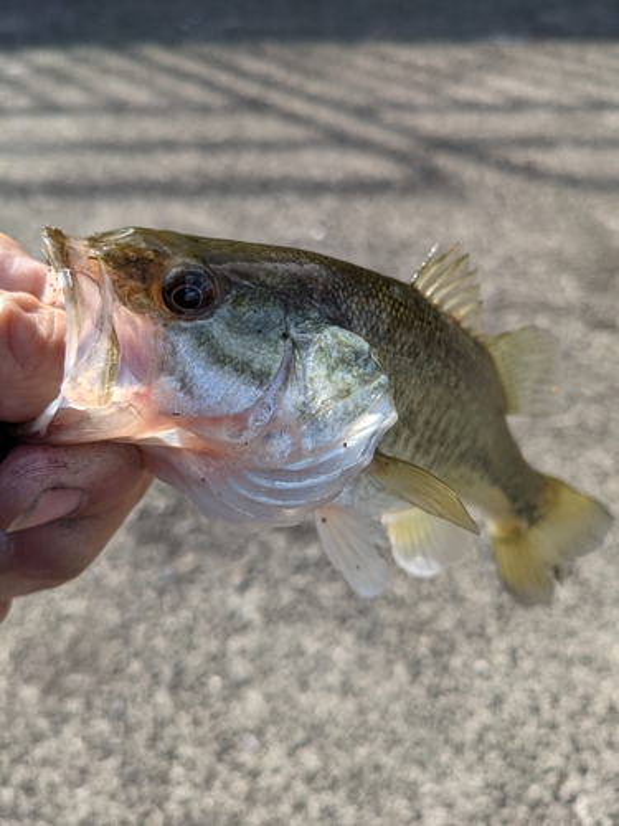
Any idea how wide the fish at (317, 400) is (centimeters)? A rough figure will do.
Something like 5 centimeters.

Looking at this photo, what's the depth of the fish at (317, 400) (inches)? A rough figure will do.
Its depth is about 9 inches.

